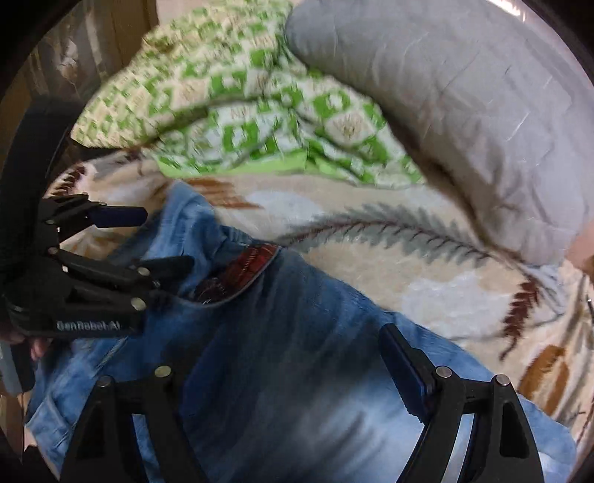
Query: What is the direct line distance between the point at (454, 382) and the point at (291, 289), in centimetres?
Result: I get 10.2 centimetres.
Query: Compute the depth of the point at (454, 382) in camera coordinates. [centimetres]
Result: Maybe 6.3 centimetres.
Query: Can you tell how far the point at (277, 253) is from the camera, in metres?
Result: Estimated at 0.149 metres.
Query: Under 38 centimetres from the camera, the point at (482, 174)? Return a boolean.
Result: true
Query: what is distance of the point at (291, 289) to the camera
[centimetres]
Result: I'd say 13.7 centimetres.
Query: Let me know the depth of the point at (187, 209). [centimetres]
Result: Roughly 16.1 centimetres.
